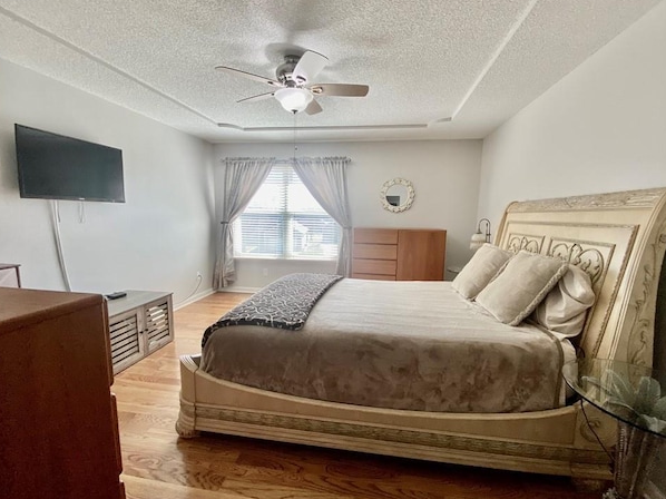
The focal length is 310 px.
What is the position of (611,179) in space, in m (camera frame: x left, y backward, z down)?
(-1.66, -1.80, -0.41)

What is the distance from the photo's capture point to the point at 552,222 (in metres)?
2.14

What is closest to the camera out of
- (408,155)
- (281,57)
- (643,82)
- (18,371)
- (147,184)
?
(18,371)

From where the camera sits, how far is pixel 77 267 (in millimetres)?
2859

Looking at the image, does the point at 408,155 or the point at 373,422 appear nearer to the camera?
the point at 373,422

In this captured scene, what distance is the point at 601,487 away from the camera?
4.74ft

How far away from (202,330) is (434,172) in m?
3.70

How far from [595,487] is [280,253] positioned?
14.2ft

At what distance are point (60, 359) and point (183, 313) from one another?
12.3 ft

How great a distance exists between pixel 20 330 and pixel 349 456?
5.36 ft

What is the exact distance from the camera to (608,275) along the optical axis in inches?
59.9

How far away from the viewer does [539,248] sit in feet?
7.21

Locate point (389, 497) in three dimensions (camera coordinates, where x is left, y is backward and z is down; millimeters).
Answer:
(-267, -1454, 1170)

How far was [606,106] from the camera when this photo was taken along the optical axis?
1.85 metres

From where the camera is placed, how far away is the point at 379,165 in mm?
4584

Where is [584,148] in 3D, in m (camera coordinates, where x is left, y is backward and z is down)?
(-1.69, -2.05, -0.68)

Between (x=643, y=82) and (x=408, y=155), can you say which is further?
(x=408, y=155)

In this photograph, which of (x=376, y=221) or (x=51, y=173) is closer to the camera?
(x=51, y=173)

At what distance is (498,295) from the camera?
1903mm

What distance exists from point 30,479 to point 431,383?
1.45 m

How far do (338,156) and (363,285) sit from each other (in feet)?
8.47

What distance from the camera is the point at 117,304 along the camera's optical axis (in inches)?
110

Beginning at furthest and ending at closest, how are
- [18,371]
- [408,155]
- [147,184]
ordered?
[408,155] > [147,184] > [18,371]
